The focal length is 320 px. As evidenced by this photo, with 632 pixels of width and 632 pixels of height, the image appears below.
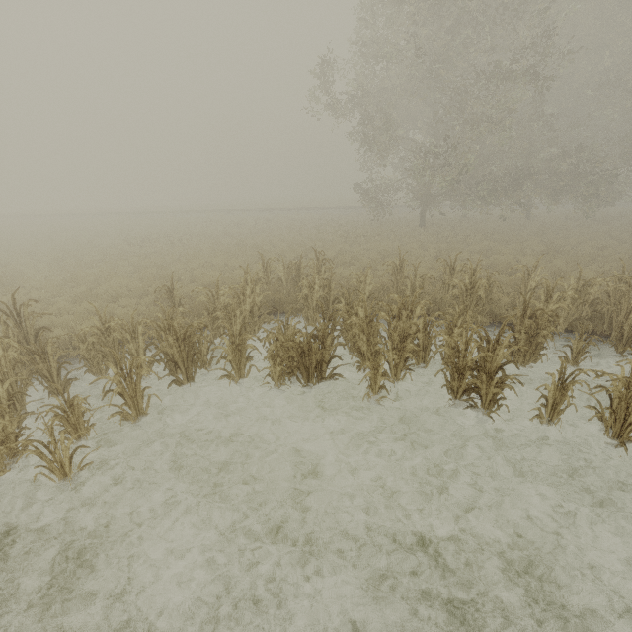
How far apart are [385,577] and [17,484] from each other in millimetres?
5649

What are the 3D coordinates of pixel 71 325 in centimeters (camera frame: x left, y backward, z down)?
(680, -880, 26)

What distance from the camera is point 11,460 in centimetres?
494

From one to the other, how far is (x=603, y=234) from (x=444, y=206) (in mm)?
19247

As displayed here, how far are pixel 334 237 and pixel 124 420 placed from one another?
15983 millimetres

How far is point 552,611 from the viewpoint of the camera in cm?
351

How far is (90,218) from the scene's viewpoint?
3462cm

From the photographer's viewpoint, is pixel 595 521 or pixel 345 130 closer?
pixel 595 521

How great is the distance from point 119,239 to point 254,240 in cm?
1005

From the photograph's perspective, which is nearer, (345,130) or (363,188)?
(363,188)

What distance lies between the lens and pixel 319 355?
647 cm

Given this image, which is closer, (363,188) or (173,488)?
(173,488)

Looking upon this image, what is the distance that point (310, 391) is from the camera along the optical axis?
6688 mm

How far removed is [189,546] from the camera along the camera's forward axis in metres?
4.23

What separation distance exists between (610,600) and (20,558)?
7.16 metres

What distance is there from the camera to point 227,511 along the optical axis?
15.3ft

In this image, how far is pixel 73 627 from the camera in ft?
11.4

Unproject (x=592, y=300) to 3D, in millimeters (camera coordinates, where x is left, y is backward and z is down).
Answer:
(-7375, -8414, -408)

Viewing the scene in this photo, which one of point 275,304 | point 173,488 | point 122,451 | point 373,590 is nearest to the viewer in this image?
point 373,590

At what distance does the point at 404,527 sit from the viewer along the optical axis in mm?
4391

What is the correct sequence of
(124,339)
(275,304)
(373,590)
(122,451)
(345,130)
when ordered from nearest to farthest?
(373,590)
(122,451)
(124,339)
(275,304)
(345,130)

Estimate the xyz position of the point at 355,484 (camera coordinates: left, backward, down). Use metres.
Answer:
(-0.64, -5.03, 2.68)
